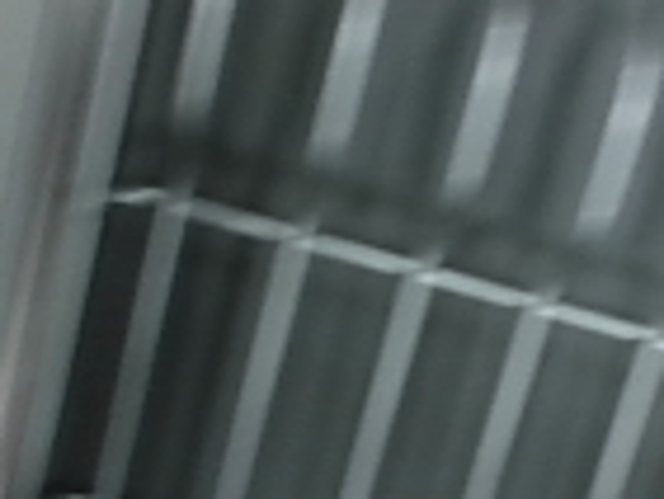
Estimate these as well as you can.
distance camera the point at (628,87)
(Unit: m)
approx. 0.357 m
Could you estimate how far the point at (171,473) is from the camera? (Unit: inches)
approx. 14.8 in
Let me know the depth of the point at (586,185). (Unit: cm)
approx. 36.2 cm
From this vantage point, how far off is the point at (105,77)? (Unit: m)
approx. 0.304 m
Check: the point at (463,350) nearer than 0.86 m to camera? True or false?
true
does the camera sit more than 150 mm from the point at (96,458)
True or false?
true
